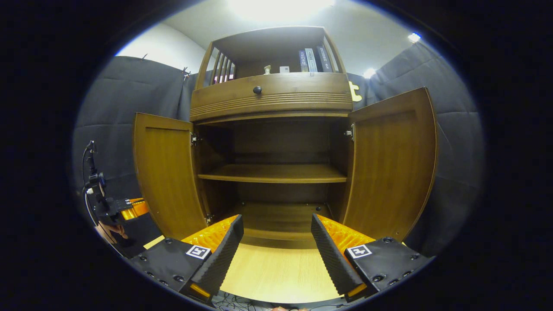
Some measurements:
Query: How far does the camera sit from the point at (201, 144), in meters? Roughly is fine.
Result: Roughly 0.50 meters.
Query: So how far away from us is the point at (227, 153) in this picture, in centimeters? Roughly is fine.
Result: Depth: 75 centimeters.
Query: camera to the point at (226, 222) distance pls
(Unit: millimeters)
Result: Maybe 122 millimeters.
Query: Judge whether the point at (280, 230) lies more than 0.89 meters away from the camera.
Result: No.
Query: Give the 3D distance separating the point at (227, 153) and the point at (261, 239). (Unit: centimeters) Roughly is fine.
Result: Roughly 56 centimeters.
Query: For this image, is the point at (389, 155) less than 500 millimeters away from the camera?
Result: Yes.
